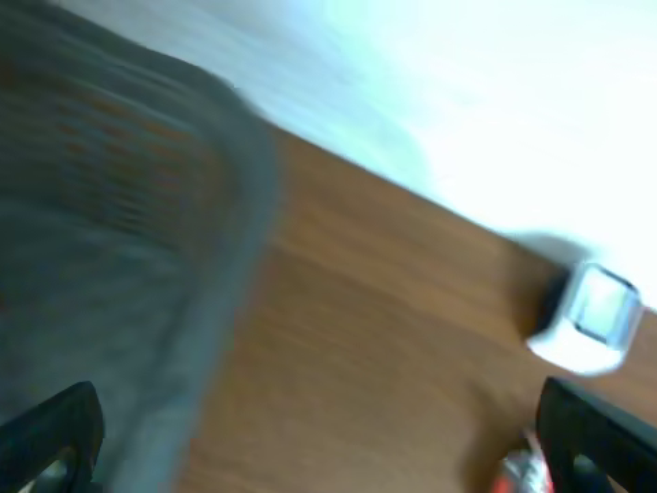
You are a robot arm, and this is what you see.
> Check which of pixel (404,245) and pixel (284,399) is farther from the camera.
pixel (404,245)
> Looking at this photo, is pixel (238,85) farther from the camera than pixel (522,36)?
Yes.
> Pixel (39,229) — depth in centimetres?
43.3
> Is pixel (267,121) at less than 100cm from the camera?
Yes.
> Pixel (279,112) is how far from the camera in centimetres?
57.5
